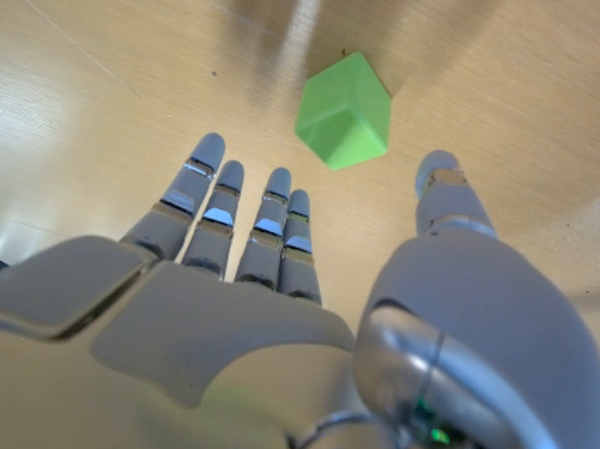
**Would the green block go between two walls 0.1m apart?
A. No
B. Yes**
B. Yes

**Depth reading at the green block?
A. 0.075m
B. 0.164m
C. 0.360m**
B. 0.164m

